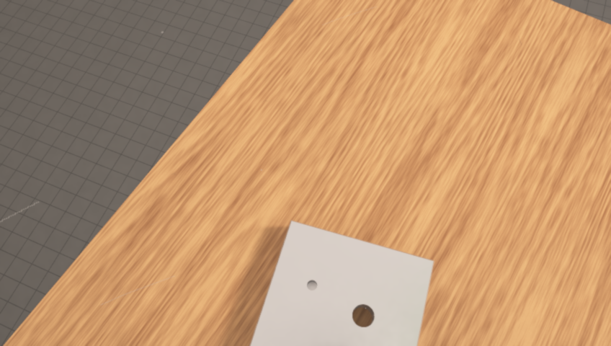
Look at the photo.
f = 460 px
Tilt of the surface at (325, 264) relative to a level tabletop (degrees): 0
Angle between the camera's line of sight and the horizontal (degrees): 66
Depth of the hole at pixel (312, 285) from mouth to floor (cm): 0.4
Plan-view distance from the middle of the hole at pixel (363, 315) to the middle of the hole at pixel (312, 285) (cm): 2.4
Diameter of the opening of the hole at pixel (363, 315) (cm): 0.9
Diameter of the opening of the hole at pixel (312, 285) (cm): 0.4
